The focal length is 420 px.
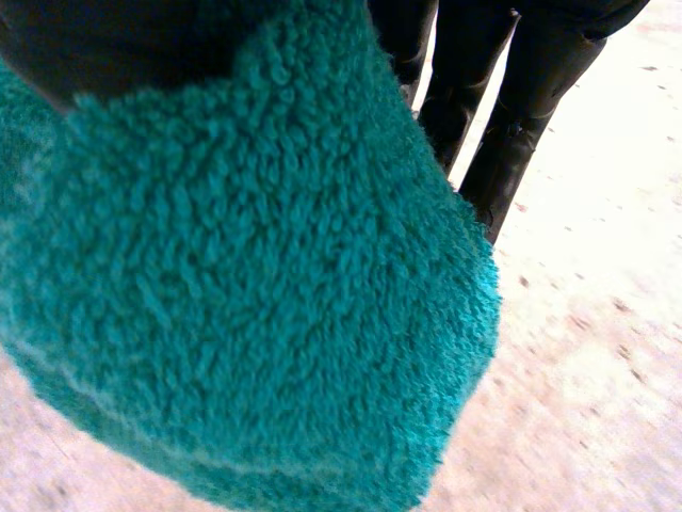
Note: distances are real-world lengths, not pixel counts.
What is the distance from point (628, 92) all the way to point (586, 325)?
17.12 inches

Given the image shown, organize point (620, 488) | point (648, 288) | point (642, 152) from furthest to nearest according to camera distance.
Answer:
1. point (642, 152)
2. point (648, 288)
3. point (620, 488)

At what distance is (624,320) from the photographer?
471 mm

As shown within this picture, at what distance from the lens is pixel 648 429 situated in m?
0.412

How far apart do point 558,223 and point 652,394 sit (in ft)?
0.720

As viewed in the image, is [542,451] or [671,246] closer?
[542,451]

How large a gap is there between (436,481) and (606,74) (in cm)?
69.2

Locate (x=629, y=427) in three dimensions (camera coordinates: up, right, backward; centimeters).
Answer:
(-17.4, 29.0, -41.3)

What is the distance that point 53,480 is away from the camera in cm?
41.2

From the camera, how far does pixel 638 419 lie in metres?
0.417

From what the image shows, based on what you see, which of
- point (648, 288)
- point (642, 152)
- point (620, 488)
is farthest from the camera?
point (642, 152)

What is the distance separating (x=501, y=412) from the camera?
1.399ft

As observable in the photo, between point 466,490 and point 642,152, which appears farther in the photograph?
point 642,152

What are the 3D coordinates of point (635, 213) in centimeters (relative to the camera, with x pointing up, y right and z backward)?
(5.1, 39.1, -54.6)

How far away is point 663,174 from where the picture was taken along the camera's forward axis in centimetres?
57.7

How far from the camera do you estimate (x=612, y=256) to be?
1.686 feet

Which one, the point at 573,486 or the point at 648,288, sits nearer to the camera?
the point at 573,486

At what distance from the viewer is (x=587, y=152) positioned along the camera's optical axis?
1.986 ft

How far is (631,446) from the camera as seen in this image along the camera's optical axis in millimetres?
405

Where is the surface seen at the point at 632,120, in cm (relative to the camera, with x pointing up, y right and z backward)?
(20.2, 45.0, -63.4)

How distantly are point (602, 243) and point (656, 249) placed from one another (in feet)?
0.210

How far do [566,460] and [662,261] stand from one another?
10.98 inches

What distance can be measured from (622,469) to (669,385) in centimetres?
10.8
